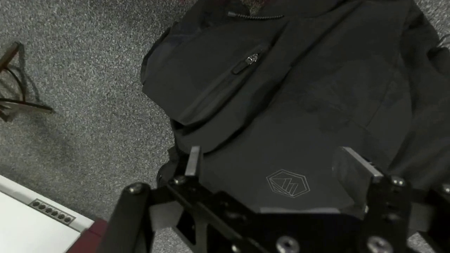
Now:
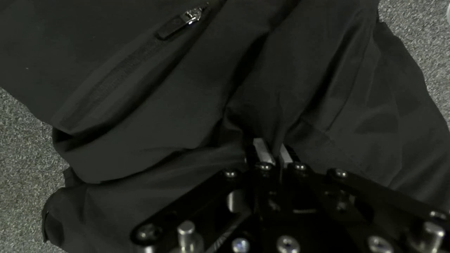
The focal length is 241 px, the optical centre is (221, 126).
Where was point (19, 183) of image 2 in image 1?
[135, 158]
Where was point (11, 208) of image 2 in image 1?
[131, 176]
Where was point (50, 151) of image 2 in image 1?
[155, 135]
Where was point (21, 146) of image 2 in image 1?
[136, 130]
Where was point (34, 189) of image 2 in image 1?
[145, 163]
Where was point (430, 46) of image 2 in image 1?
out of view
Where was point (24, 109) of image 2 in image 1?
[138, 103]
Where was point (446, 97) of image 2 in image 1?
out of view
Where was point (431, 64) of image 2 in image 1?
out of view
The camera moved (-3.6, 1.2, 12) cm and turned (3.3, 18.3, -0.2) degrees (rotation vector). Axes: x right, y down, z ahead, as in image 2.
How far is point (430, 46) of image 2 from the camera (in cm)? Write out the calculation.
Same point in image 1: out of view, so can't triangulate
Depth ≈ 97.9 cm
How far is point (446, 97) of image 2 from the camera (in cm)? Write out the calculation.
Same point in image 1: out of view, so can't triangulate
Depth ≈ 106.9 cm
